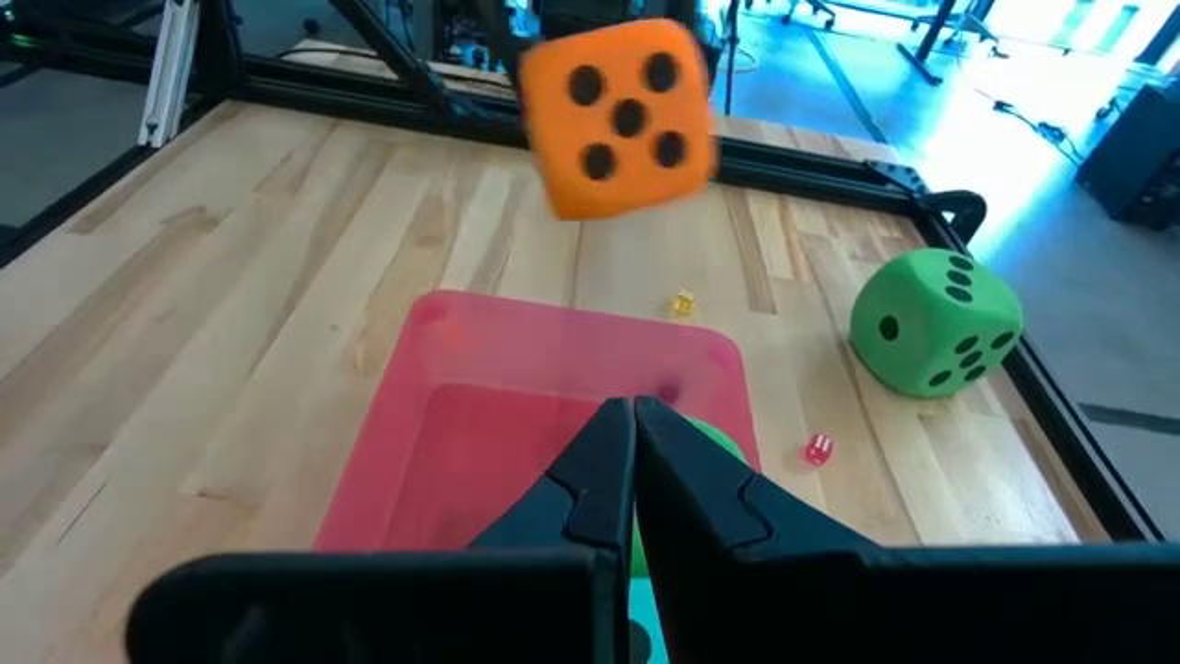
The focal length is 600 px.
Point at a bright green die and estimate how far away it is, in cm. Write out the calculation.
Pixel: (935, 310)
Edges: (879, 377), (987, 269)
Apparent size = sqrt((987 - 879)^2 + (377 - 269)^2) = 153 px
Physical size: about 10.4 cm
Depth = focal length * physical size / apparent size = 600 * 10.4 / 153 = 40.8 cm
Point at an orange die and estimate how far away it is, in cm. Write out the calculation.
Pixel: (613, 80)
Edges: (530, 141), (707, 96)
Apparent size = sqrt((707 - 530)^2 + (141 - 96)^2) = 183 px
Physical size: about 8.1 cm
Depth = focal length * physical size / apparent size = 600 * 8.1 / 183 = 26.6 cm
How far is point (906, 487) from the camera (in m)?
0.372
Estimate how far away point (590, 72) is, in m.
0.258
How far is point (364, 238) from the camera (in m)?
0.470
